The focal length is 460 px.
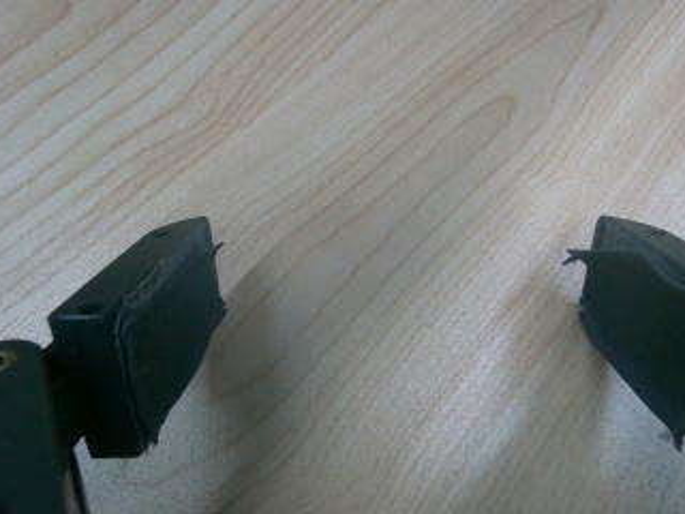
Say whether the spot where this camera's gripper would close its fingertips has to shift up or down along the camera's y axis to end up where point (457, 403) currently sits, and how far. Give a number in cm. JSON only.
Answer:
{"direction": "down", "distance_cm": 2.3}

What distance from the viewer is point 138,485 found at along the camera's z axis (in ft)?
0.295

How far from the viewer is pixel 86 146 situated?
12.2 cm

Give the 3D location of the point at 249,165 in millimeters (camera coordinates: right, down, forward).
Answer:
(-23, -23, 118)

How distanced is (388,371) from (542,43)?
0.342 feet

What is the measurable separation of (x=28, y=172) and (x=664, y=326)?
14.1 cm

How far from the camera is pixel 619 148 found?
0.378 feet

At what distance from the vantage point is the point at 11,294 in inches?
4.20

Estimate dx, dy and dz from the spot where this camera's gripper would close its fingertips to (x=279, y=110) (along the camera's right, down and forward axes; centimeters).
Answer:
(-3.3, -4.6, 1.3)

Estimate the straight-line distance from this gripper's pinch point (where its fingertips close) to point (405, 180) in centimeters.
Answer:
2.5

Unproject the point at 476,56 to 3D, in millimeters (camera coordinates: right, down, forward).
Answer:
(38, -57, 129)

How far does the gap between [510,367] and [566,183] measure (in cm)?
4.9

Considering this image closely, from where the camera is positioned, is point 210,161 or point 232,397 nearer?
point 232,397

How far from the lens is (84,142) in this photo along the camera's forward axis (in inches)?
4.83

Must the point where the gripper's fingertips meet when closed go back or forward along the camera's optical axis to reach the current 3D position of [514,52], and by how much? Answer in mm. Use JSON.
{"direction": "forward", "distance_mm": 18}

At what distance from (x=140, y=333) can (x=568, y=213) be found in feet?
0.313

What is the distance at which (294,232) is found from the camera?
4.32 inches

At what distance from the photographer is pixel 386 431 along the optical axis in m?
0.091

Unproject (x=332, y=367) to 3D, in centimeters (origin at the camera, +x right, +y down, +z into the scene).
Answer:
(-0.2, 2.3, 9.7)

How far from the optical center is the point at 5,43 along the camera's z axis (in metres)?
0.138

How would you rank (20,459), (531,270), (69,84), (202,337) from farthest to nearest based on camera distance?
(69,84), (531,270), (202,337), (20,459)

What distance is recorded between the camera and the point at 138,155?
0.394 feet

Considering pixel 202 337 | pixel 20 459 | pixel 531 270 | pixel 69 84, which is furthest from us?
pixel 69 84

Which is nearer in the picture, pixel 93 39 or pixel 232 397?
pixel 232 397
